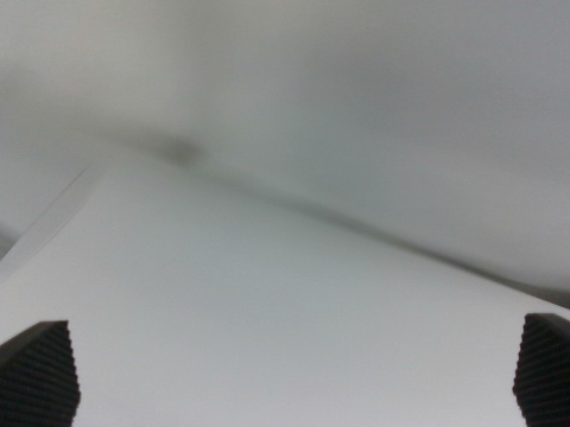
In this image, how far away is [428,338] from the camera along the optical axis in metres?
0.415

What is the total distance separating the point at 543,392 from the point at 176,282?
0.371 metres

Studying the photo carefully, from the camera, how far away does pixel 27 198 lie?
51.5 centimetres

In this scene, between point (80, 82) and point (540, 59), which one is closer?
point (540, 59)

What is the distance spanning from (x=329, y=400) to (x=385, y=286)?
0.349 ft

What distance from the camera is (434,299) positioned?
43.7 centimetres

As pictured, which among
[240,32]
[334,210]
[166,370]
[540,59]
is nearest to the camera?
[540,59]

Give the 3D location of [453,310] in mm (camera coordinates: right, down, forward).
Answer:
(133, 77, 430)

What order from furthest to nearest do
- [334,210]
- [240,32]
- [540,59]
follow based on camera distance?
[334,210] → [240,32] → [540,59]

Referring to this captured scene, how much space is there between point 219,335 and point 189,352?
0.026m

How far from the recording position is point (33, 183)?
52.7cm

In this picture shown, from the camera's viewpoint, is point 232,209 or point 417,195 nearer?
point 417,195

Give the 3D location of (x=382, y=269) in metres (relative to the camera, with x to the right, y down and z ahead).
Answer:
(0.083, 0.048, 0.456)

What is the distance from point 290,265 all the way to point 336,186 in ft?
0.273

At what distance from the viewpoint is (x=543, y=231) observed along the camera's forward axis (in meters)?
0.386

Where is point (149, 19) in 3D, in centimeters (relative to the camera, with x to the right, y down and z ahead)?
(-9.7, -13.9, 38.4)

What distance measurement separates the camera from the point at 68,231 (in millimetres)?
492

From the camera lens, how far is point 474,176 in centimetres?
36.5

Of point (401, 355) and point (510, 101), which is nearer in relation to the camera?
point (510, 101)

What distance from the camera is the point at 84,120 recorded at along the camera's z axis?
0.539 meters

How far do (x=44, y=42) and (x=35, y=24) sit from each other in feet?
0.055

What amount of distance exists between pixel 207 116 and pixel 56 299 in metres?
0.193

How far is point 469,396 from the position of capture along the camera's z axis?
0.387 m
